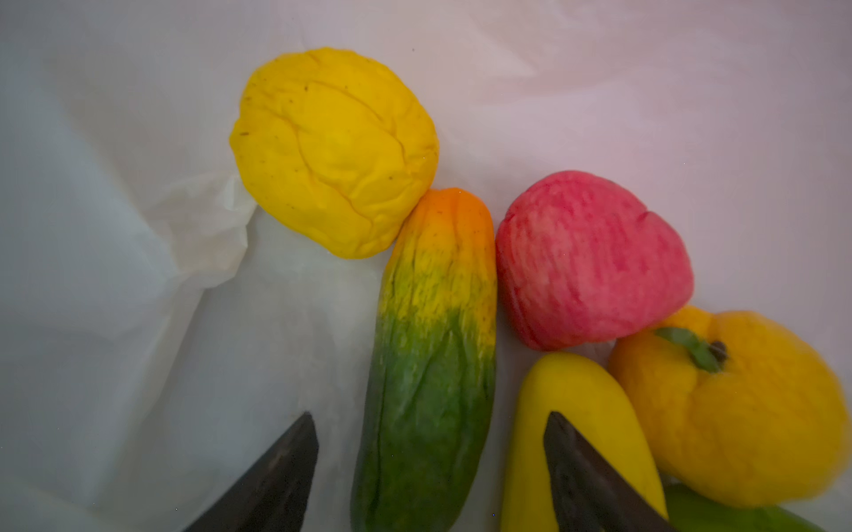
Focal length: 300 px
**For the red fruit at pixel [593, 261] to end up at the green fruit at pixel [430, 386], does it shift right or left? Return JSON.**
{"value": "left"}

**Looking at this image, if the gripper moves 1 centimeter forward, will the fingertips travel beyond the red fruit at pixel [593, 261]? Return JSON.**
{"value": false}

